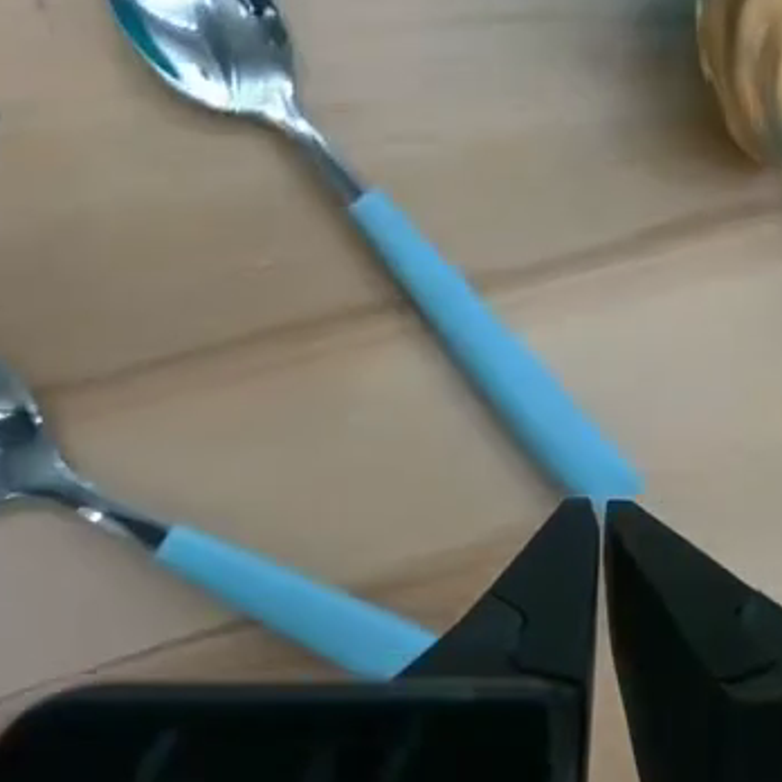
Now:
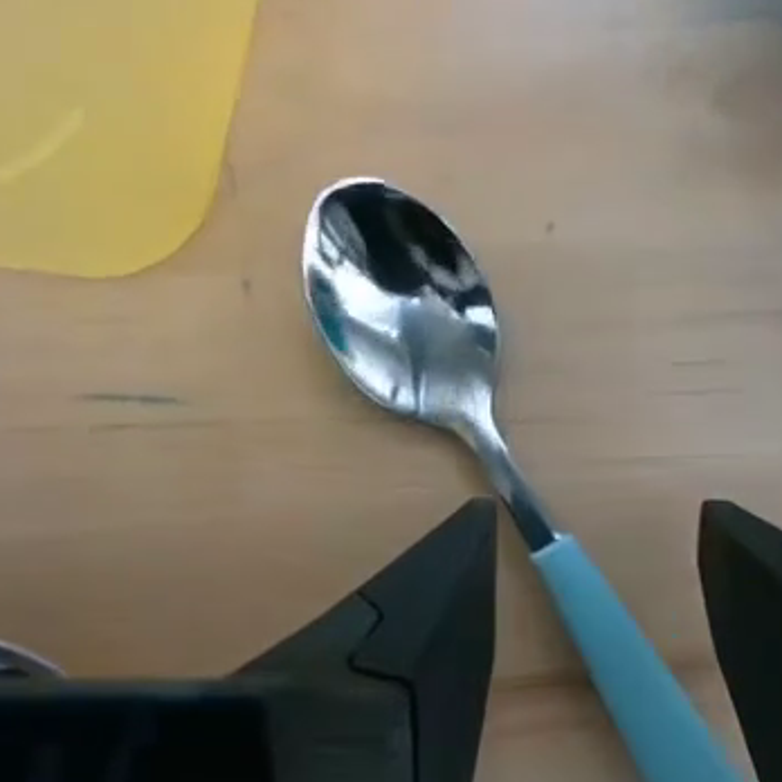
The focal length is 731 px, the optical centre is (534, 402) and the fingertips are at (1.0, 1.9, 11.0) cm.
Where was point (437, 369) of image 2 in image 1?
[240, 63]
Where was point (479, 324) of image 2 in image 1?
[269, 19]
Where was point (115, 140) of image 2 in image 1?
out of view
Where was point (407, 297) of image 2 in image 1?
out of view
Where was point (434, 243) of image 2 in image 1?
out of view
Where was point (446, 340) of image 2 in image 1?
[242, 35]
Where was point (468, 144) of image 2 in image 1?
out of view
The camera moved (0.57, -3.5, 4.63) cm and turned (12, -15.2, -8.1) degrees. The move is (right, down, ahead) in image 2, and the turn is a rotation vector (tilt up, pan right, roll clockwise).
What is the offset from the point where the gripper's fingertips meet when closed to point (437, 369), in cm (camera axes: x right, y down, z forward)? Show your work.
Same point in image 1: (240, 63)
Lens distortion: small
Without the rotation = (240, 63) rotated by (-12, 15.2, 8.1) degrees = (494, 229)
Shift in y = 229 - 369 = -140 px
Pixels from centre = 229 - 402 = -173 px
Depth = (focal length * move down - pixels from centre * move ahead) / shift = (731 * (-3.5) - (-173) * 4.63) / (-140) = (-2558.5 - (-800.99)) / (-140) = -1757.51 / (-140) = 12.6 cm
Right of the camera = (x - centre x) * depth / focal length = (437 - 534) * 12.6 / 731 = -1.7 cm
Down from the camera = (y - centre y) * depth / focal length = (369 - 402) * 12.6 / 731 = -0.6 cm
From the fingertips = (right, down, depth) - fingertips = (-1.7, -0.6, 12.6) - (1.0, 1.9, 11.0) = (-2.7, -2.5, 1.6) cm
Between the fingers? no
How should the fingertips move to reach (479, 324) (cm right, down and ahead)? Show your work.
Same point in image 1: (269, 19)
Lens distortion: small
Without the rotation = (269, 19) rotated by (-12, 15.2, 8.1) degrees = (525, 194)
Shift in y = 194 - 324 = -130 px
Pixels from centre = 194 - 402 = -208 px
Depth = (focal length * move down - pixels from centre * move ahead) / shift = (731 * (-3.5) - (-208) * 4.63) / (-130) = (-2558.5 - (-963.04)) / (-130) = -1595.46 / (-130) = 12.3 cm
Right of the camera = (x - centre x) * depth / focal length = (479 - 534) * 12.3 / 731 = -0.9 cm
Down from the camera = (y - centre y) * depth / focal length = (324 - 402) * 12.3 / 731 = -1.3 cm
From the fingertips = (right, down, depth) - fingertips = (-0.9, -1.3, 12.3) - (1.0, 1.9, 11.0) = (-1.9, -3.2, 1.3) cm
Between the fingers? no
